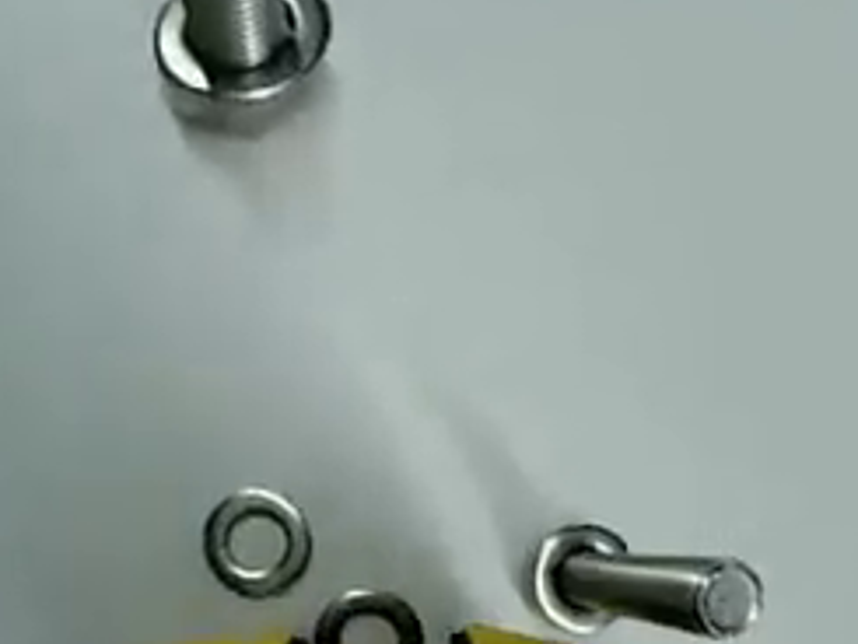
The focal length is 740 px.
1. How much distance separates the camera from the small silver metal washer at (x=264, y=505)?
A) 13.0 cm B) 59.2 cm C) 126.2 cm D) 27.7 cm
A
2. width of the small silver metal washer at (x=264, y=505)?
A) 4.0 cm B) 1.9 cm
B
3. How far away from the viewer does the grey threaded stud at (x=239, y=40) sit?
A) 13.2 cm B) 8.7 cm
A
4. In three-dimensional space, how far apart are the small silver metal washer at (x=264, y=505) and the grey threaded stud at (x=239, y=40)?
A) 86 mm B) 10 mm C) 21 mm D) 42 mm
A
